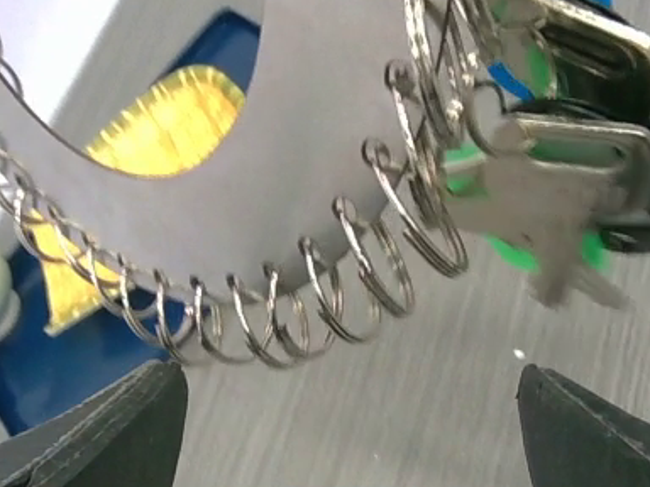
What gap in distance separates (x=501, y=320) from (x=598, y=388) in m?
0.064

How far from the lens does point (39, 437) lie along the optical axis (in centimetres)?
10.1

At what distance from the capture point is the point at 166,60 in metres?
0.631

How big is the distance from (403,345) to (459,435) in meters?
0.063

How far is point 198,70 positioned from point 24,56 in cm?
25.0

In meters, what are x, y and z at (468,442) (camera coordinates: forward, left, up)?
(0.335, -0.075, -0.104)

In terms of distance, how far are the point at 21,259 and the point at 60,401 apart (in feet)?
0.490

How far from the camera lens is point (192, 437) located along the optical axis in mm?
419

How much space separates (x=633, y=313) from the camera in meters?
0.327

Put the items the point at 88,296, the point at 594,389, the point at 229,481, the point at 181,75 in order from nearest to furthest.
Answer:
the point at 594,389
the point at 229,481
the point at 88,296
the point at 181,75

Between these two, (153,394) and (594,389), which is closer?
(153,394)

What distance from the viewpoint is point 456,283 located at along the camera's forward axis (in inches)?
15.08

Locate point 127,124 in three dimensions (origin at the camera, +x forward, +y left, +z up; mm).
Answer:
(554, 158, 95)

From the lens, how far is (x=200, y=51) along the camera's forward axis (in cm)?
60.4

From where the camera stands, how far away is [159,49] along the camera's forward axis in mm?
646

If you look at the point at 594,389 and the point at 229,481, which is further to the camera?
the point at 229,481

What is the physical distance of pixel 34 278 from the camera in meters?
0.566

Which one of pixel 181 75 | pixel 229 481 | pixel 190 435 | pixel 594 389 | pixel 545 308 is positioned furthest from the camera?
pixel 181 75

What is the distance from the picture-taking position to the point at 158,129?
55.0 cm

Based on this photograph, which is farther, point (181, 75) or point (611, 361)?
point (181, 75)

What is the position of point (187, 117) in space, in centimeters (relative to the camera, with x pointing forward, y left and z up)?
(54.3, 10.8, 9.9)

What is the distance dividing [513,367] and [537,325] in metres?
0.026

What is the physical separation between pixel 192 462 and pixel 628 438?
1.173 ft
